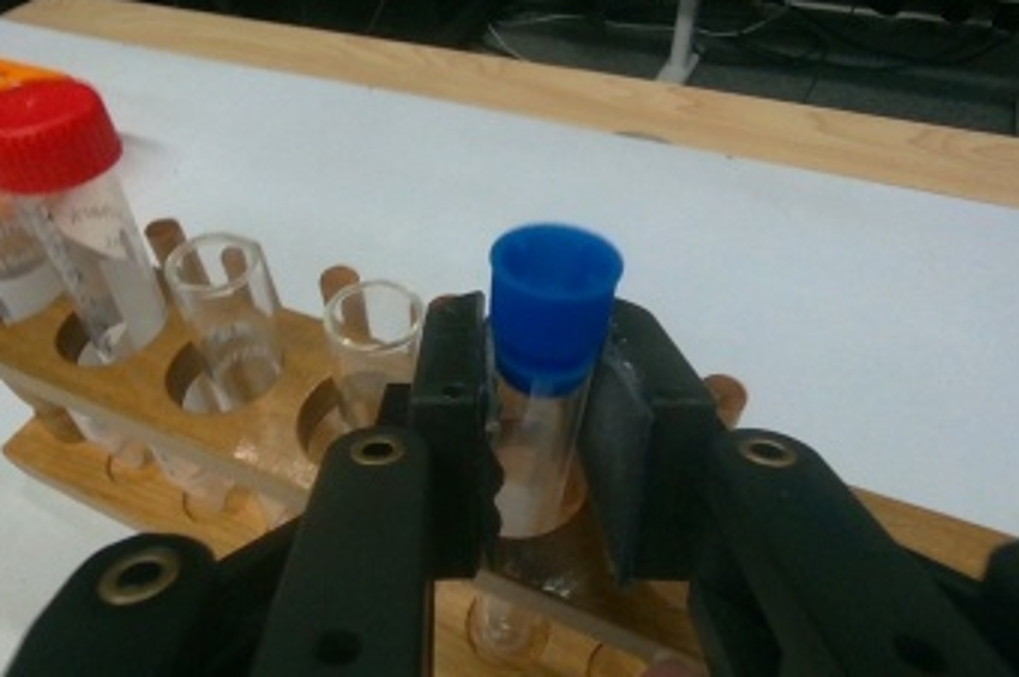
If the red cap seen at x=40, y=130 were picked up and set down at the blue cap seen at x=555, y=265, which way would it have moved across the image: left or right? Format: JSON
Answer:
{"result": "right"}
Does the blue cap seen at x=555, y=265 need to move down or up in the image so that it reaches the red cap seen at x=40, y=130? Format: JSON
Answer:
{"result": "up"}
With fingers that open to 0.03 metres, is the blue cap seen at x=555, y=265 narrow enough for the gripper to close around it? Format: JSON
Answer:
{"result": true}
